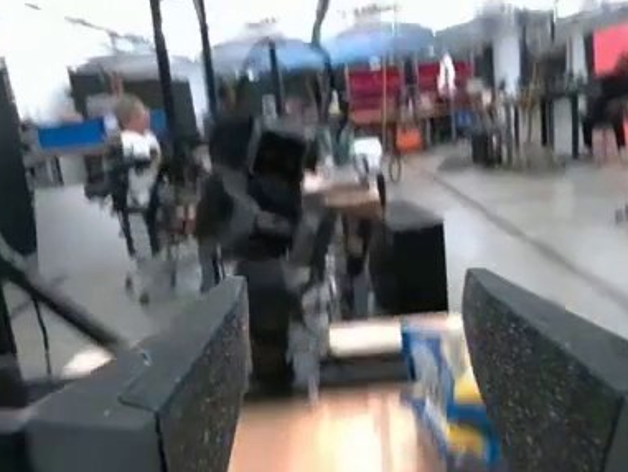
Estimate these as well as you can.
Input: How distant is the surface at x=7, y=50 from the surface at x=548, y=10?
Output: 4.76 m.
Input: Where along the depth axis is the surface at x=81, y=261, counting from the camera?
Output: 4.17 m.
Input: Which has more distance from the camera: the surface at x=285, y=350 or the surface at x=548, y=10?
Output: The surface at x=548, y=10.
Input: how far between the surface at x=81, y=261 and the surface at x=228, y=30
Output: 2.28 m.
